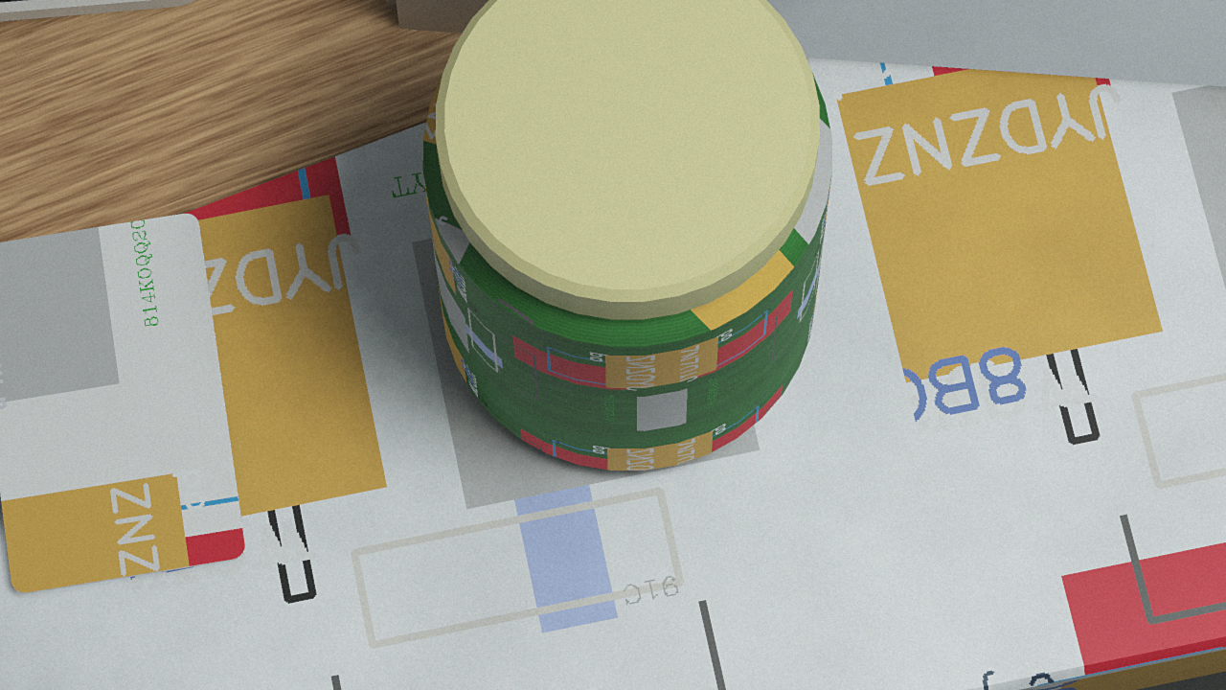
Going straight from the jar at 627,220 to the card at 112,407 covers sixteen centimetres.
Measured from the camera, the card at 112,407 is ninety-five centimetres away.
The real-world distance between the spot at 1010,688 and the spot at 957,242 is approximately eleven centimetres.
